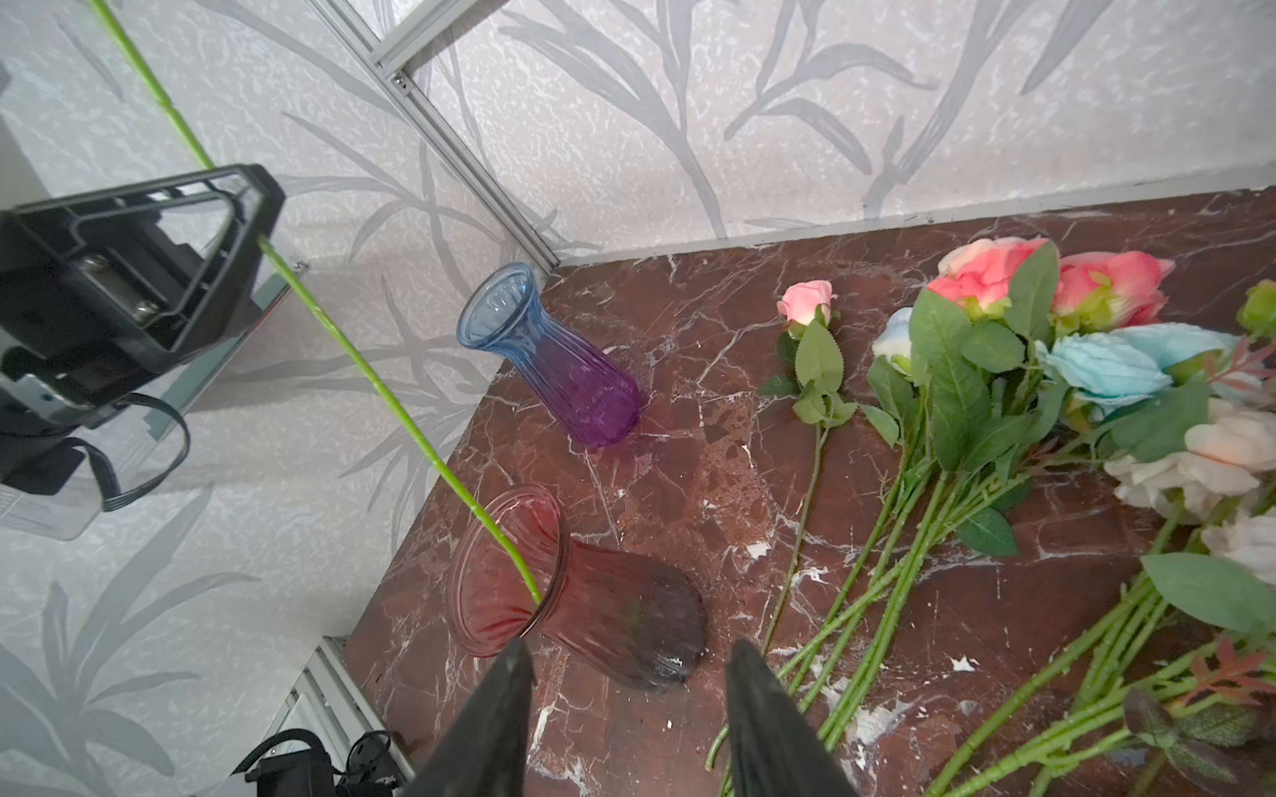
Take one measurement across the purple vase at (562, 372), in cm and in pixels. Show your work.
True size ≈ 23.3 cm
Opposite edges: (478, 288), (625, 435)
Size in pixels = √((625 − 478)² + (435 − 288)²) = 208 px
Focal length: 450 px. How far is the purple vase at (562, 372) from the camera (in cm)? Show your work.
Distance = focal length × true size / size in pixels = 450 × 23.3 / 208 = 50.4 cm
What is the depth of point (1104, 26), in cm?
34.4
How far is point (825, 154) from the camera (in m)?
0.517
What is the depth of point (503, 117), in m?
0.678
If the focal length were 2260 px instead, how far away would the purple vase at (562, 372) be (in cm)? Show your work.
Distance = focal length × true size / size in pixels = 2260 × 23.3 / 208 = 253.2 cm
